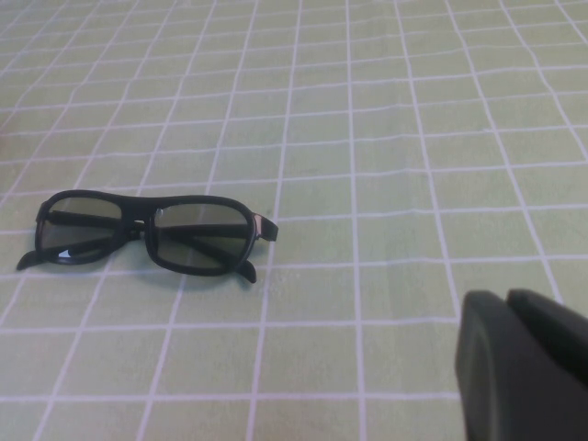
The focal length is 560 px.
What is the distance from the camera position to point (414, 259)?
30.8 cm

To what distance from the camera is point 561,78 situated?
429 millimetres

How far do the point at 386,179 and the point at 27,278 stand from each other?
22.8 centimetres

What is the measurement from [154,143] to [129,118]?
0.052 m

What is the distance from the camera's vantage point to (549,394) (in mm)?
70

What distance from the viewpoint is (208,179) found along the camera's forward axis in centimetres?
38.4

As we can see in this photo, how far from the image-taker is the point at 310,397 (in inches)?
9.98

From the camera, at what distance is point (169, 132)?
43.5 centimetres

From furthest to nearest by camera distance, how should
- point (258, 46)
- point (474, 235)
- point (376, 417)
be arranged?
point (258, 46) → point (474, 235) → point (376, 417)

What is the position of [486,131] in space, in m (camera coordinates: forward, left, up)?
(0.388, -0.134, 0.070)

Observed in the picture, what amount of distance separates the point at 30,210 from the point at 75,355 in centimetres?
13.9

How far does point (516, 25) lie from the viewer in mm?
503

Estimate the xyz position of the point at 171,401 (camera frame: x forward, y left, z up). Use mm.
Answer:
(260, 56, -78)

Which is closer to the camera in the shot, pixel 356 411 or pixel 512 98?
pixel 356 411

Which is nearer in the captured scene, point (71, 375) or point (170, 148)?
point (71, 375)

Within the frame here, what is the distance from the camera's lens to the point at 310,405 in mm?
250

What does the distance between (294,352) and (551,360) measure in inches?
7.78

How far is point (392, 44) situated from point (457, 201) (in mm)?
222

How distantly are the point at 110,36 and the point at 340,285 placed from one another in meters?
0.427

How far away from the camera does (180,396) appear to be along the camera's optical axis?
0.858 feet

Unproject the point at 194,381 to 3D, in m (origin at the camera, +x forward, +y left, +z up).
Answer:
(0.267, 0.047, -0.071)

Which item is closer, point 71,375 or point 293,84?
point 71,375

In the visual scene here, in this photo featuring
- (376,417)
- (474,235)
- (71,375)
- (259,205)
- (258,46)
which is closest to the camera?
(376,417)
